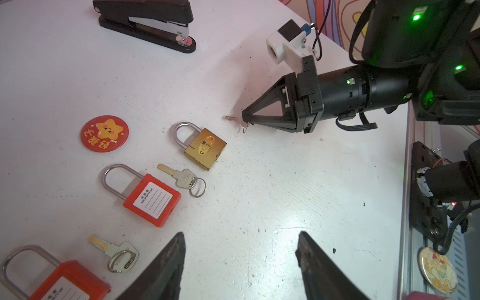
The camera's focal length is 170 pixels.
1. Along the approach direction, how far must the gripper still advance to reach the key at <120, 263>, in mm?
about 44 mm
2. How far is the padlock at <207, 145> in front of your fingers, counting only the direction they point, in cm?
about 14.7 cm
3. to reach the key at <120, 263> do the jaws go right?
no
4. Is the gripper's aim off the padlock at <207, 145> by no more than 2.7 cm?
no
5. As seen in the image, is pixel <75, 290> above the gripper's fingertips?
no
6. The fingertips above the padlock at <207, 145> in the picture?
no
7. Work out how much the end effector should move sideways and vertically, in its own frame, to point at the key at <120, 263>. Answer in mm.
122 mm to the left, 88 mm down
